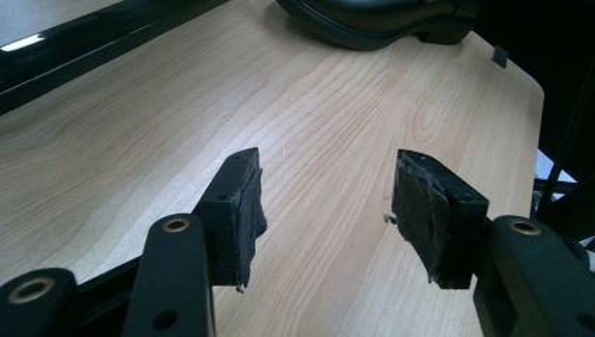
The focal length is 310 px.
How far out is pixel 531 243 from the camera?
0.209 ft

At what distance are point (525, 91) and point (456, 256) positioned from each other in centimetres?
43.4

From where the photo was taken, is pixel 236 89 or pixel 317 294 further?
pixel 236 89

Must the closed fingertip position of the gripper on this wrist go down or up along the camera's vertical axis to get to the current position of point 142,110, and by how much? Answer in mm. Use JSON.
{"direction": "up", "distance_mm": 39}

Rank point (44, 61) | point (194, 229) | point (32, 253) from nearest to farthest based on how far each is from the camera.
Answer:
1. point (194, 229)
2. point (32, 253)
3. point (44, 61)

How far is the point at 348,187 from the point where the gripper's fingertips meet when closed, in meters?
0.114

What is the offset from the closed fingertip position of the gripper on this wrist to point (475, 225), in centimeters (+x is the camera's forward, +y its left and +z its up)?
(-3.8, -3.3, -1.2)

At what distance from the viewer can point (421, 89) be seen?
0.315 meters

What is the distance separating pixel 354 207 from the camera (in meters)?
0.215

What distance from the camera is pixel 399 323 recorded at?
0.611 feet

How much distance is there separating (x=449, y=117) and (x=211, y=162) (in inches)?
9.63

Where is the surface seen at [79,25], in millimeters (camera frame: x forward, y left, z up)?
(192, 139, 91)

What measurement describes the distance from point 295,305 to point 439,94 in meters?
0.266

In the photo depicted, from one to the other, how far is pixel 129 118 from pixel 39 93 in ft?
0.157

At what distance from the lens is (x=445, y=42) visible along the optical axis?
0.375 m

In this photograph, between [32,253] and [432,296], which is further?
[432,296]

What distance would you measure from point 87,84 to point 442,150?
11.10 inches

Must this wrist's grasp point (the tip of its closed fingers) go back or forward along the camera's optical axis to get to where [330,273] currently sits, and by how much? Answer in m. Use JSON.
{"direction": "forward", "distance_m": 0.075}

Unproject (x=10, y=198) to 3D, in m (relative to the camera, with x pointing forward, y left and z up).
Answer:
(0.146, 0.138, -0.014)

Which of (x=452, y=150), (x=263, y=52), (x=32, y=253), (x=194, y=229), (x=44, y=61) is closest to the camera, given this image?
(x=194, y=229)

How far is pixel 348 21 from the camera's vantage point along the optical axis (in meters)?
0.271

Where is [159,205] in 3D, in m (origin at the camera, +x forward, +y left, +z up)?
(0.169, 0.077, -0.021)

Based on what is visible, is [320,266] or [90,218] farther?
[320,266]

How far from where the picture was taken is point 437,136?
0.939 feet

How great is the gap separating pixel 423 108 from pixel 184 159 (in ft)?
0.755

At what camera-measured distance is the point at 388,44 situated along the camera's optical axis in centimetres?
31.6

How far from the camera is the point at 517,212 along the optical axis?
0.909 feet
